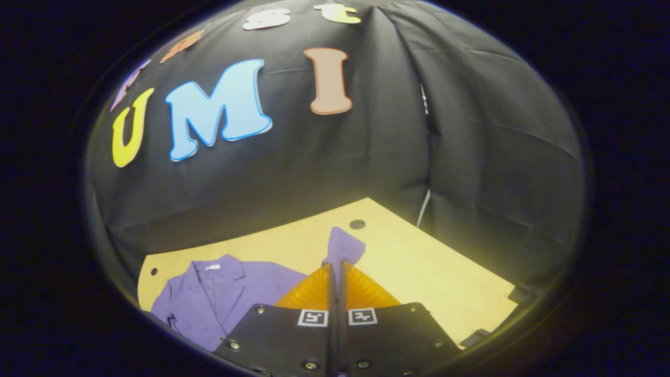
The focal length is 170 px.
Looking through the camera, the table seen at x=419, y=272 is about 30.5cm away.
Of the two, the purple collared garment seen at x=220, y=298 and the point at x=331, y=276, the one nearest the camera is the point at x=331, y=276.
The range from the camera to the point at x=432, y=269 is 30.3cm.
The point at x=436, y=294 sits 23.8cm from the camera.
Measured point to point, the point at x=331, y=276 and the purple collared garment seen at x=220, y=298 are 36.3cm apart.
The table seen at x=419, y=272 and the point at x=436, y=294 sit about 7.8cm from each other.
